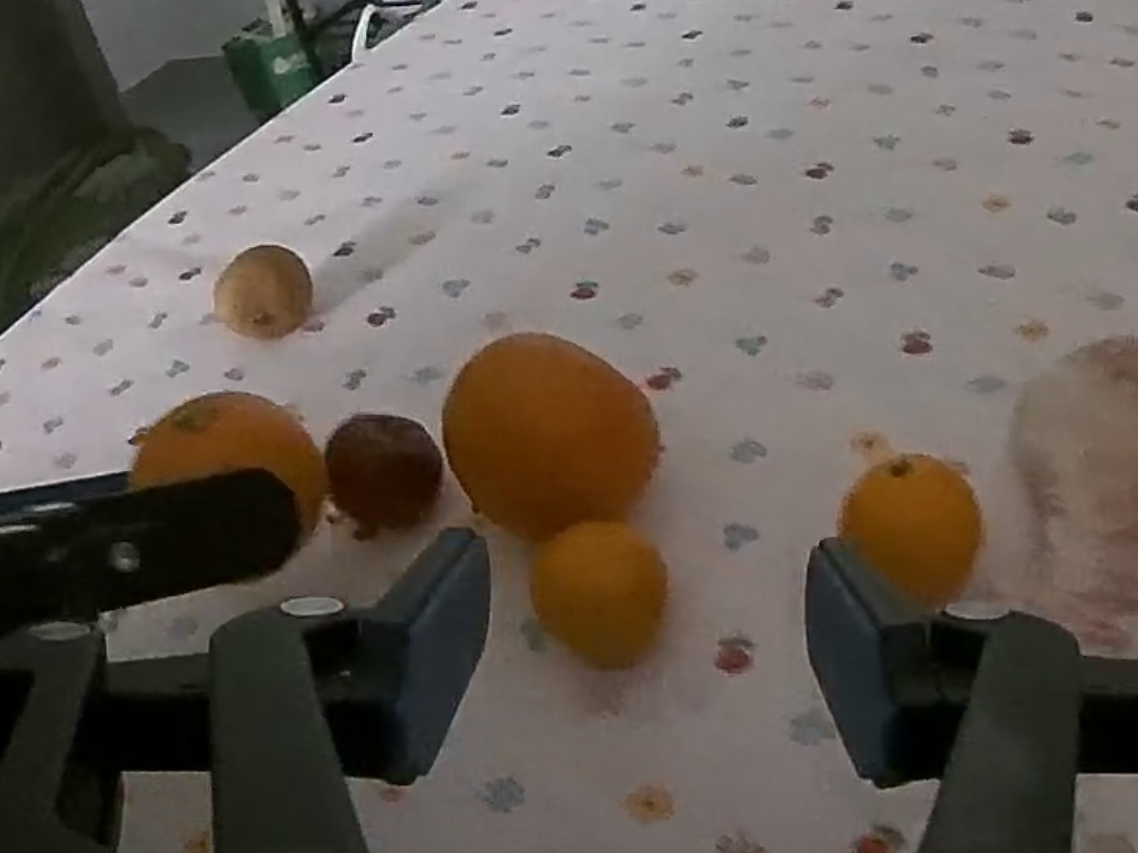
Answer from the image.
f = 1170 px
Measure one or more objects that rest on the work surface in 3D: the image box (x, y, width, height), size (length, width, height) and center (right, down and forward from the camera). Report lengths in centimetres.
small orange fruit: [529, 521, 139, 149]; [2.1, 1.7, 1.9]; [0.6, 3.1, 20.5] cm

